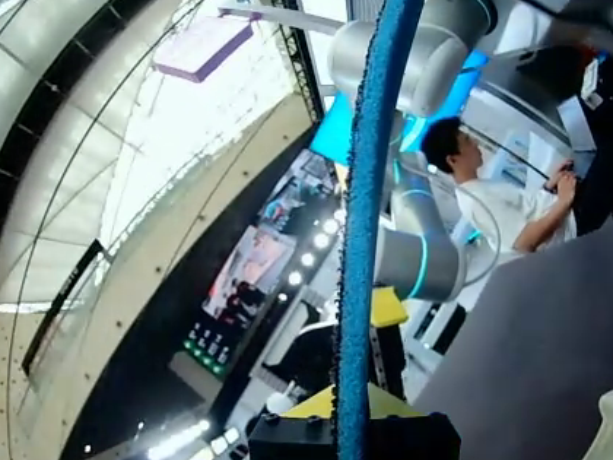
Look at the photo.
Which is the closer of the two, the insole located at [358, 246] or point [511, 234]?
insole located at [358, 246]
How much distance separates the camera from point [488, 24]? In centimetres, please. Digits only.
40
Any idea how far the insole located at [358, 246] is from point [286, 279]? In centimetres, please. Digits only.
713
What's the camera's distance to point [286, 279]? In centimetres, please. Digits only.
708
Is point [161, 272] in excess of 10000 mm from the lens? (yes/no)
No
